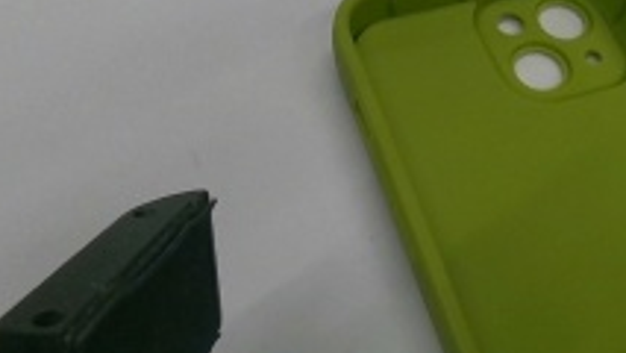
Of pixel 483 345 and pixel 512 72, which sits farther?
pixel 512 72

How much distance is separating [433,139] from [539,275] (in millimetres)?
38

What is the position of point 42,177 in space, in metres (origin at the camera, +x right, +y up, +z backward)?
(-0.057, 0.000, -0.147)

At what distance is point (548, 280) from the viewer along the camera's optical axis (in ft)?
0.410

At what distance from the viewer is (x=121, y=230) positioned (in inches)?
3.41

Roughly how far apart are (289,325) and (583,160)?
0.074 metres

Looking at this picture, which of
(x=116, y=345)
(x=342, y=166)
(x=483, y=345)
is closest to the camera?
(x=116, y=345)

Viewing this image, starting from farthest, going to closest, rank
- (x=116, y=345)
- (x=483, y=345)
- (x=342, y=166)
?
(x=342, y=166) → (x=483, y=345) → (x=116, y=345)

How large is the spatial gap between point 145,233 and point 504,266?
7.4 cm

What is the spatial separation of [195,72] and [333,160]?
0.136ft

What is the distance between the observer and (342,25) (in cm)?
14.7

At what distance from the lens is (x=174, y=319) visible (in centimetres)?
8.5

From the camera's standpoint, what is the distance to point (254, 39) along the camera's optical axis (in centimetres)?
16.3

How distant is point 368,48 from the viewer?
15.5 cm

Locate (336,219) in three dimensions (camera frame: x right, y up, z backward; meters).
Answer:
(0.005, -0.009, -0.138)

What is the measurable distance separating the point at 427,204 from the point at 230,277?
0.043 metres

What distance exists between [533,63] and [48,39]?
0.391 feet

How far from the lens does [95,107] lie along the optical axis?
15.6 cm

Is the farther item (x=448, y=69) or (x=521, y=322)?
(x=448, y=69)

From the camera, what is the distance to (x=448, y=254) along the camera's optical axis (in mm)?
129

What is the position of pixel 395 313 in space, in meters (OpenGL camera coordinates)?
(0.017, -0.027, -0.127)

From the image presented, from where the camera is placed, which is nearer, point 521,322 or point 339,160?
point 521,322

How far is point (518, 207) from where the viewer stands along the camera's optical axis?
5.25 inches
